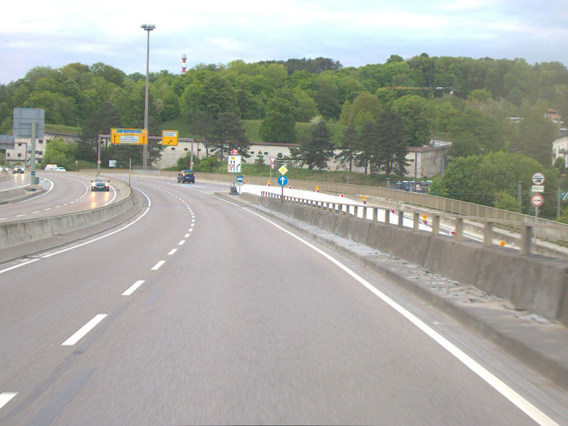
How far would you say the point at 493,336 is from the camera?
1273 cm

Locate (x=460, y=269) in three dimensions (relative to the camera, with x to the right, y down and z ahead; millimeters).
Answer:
(2752, 877, 18971)

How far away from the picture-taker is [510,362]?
36.2 feet

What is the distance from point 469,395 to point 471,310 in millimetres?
4868

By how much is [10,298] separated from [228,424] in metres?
9.68

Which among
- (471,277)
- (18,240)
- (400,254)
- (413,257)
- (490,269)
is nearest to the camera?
(490,269)

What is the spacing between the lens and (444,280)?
61.2 ft

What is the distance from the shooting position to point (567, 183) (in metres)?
59.8

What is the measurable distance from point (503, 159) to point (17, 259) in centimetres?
3867

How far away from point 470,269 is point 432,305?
6.00 ft

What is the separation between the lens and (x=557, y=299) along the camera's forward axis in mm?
12823

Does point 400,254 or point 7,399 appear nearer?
point 7,399

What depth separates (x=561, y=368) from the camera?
9.84 m

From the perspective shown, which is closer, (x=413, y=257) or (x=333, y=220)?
(x=413, y=257)

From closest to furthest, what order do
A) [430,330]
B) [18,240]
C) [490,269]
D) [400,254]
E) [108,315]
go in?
[430,330]
[108,315]
[490,269]
[400,254]
[18,240]

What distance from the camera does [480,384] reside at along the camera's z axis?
9.76 metres

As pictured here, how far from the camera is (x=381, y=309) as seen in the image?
1613 cm

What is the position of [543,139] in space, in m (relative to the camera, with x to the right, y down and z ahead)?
(12.73, -3.57, 59.88)

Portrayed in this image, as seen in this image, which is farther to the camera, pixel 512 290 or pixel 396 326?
pixel 512 290

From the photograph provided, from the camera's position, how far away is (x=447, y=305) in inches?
617

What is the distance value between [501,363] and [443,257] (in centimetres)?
967

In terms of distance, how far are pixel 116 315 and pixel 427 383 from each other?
19.8 feet

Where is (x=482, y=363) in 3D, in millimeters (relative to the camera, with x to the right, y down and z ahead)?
(1796, 1346, 11001)
